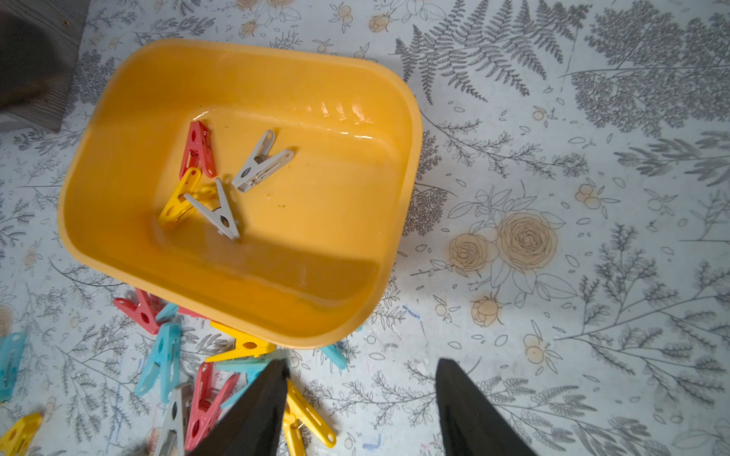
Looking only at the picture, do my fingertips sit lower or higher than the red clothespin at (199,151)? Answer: lower
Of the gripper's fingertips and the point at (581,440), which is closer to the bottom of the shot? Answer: the point at (581,440)
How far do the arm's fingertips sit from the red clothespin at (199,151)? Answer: 23.5 centimetres
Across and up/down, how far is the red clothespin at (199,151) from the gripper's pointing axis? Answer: left: 15.1 centimetres, up: 4.2 centimetres
